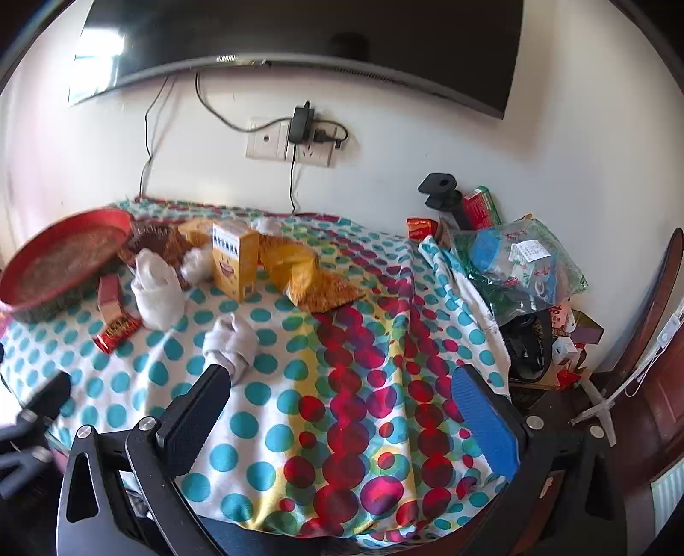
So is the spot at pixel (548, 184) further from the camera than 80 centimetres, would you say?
No.
